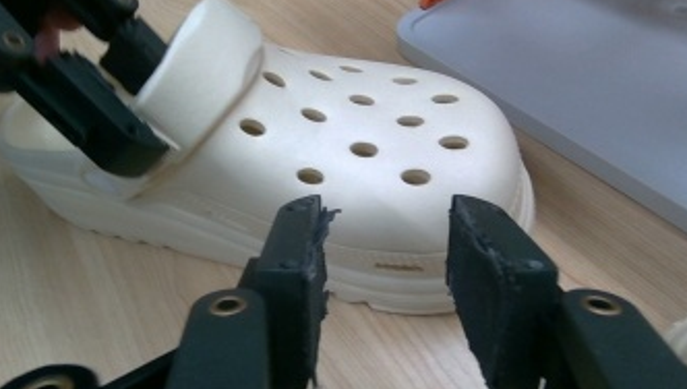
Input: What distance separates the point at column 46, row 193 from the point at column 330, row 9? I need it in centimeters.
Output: Approximately 22.5 centimeters.
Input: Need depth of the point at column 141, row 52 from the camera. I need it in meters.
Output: I'd say 0.158 meters.
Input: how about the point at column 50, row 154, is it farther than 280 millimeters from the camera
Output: nope
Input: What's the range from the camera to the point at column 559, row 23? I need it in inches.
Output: Looks like 10.7 inches.
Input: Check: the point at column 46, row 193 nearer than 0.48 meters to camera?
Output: yep
